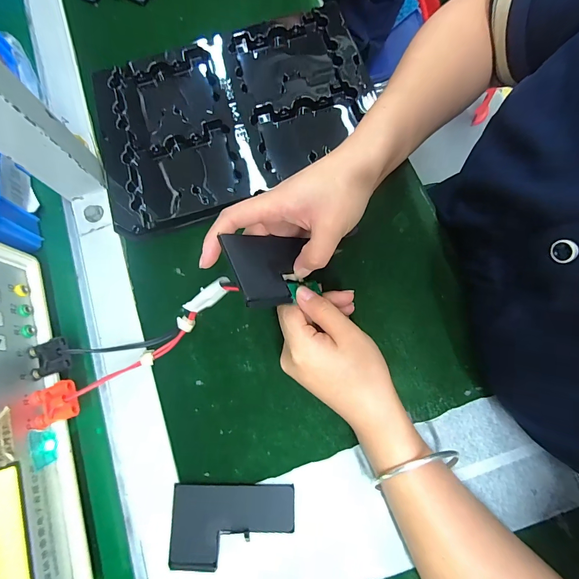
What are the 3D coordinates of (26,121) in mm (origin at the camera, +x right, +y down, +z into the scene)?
(-199, -127, 242)

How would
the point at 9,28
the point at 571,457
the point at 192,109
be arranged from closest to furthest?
the point at 571,457 < the point at 192,109 < the point at 9,28

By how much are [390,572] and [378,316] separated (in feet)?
0.641

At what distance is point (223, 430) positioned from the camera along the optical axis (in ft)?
0.904

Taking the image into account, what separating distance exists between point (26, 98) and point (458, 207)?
1.164ft

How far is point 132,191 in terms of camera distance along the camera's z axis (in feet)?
1.058

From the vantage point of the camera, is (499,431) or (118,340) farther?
(118,340)

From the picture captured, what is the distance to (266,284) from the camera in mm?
217

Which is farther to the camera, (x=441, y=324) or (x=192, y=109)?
(x=192, y=109)

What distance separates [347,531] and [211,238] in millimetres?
272

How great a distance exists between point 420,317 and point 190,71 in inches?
14.49

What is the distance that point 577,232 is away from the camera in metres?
0.154

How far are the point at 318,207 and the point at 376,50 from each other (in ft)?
2.313

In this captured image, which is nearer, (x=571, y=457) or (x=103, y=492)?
(x=571, y=457)

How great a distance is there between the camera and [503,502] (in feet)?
0.811

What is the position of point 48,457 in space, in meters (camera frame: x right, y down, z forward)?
(-0.188, 0.131, 0.250)

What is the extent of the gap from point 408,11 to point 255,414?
98.8cm

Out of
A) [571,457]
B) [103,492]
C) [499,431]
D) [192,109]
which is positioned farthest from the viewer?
[192,109]

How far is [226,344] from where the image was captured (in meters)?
0.290

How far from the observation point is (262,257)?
0.754 feet

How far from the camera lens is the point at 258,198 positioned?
22.1 centimetres

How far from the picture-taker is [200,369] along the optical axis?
28.8cm

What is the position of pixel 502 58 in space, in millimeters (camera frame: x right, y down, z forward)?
(174, -190, 262)
